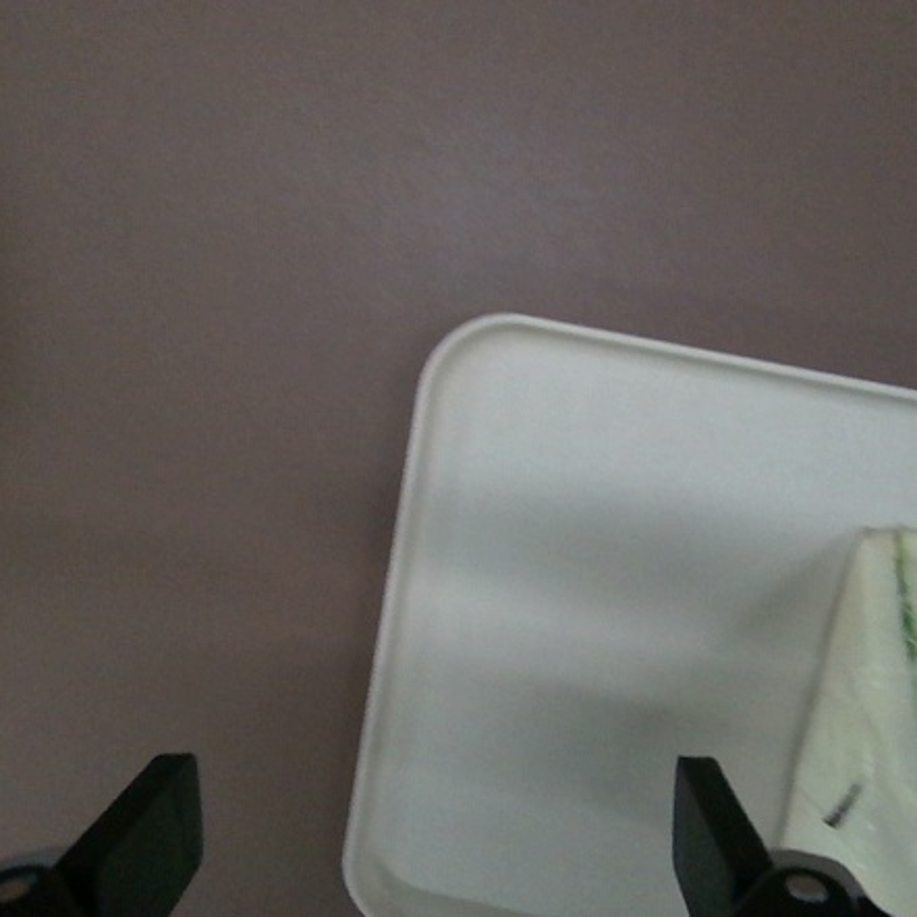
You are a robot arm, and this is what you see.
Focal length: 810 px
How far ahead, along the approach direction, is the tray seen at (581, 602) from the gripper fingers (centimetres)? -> Estimated 15.6 cm.
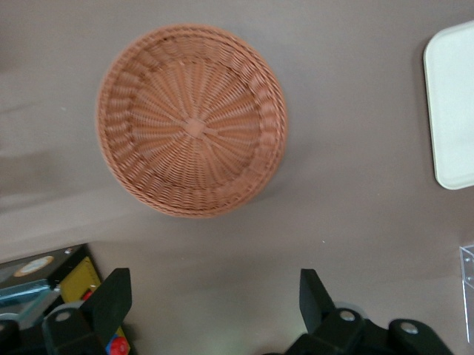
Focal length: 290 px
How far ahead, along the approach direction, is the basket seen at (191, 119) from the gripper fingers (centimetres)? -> Estimated 33.5 cm.
